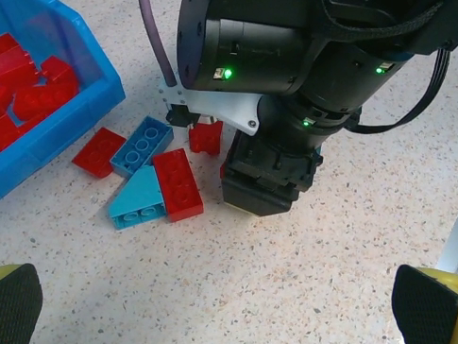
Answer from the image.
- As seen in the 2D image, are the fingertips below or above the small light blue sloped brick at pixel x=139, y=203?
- The fingertips appear below the small light blue sloped brick at pixel x=139, y=203 in the 2D image.
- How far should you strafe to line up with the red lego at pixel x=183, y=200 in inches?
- From here, 1.2 in to the left.
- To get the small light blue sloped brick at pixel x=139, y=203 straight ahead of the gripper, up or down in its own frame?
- For pointing at the small light blue sloped brick at pixel x=139, y=203, the required vertical shift in the end effector's frame is down.
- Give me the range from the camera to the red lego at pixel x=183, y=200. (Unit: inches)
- Its depth is about 13.0 in.
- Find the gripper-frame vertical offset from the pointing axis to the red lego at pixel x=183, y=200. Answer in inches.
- The up/down move of the end effector in its own frame that lines it up with the red lego at pixel x=183, y=200 is 4.6 in down.
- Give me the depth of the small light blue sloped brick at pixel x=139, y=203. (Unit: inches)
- 12.6 in from the camera.
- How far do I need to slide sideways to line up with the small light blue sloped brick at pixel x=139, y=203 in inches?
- Roughly 2.7 in to the left for the small light blue sloped brick at pixel x=139, y=203.
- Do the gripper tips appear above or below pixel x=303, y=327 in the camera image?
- In the camera image, the gripper tips are above pixel x=303, y=327.
